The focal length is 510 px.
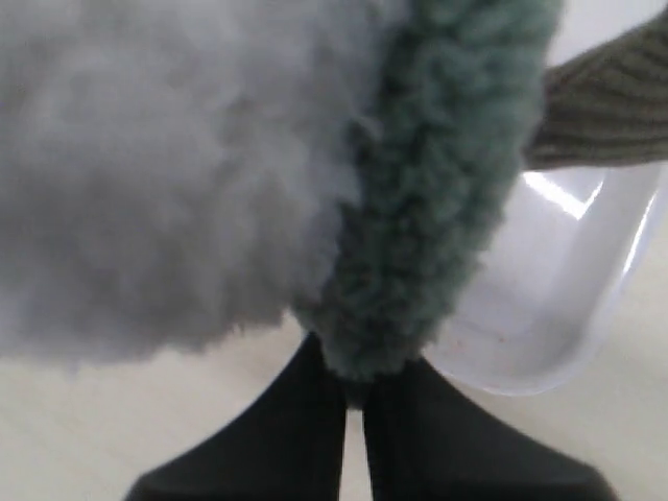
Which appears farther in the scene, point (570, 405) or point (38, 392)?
point (38, 392)

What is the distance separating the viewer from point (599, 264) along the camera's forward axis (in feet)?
0.61

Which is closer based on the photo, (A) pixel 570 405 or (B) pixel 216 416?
(A) pixel 570 405

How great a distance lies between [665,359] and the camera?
18.5 centimetres

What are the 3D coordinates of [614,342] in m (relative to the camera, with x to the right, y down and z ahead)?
(0.101, 0.041, 0.187)

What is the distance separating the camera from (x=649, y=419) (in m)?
0.19

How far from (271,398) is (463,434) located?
29mm

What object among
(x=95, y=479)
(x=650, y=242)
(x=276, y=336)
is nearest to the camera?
(x=650, y=242)

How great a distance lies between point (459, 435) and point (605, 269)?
14.5 centimetres

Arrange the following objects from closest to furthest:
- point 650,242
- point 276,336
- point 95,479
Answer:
point 650,242, point 276,336, point 95,479

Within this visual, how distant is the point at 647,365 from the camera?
0.19 m

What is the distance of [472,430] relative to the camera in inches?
2.64

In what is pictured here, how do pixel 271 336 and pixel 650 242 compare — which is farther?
pixel 271 336

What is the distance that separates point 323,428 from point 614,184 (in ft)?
0.51

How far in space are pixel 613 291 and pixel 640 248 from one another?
1.8cm

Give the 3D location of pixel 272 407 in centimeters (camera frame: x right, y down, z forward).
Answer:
(-0.9, 2.6, 7.6)

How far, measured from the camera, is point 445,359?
0.659 ft

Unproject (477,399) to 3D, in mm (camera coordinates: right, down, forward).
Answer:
(56, 66, 200)

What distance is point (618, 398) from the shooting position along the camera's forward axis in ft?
0.62

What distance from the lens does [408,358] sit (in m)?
0.09

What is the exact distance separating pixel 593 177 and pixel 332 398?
143 mm

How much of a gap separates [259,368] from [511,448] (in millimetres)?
167

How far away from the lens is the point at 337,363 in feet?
0.29
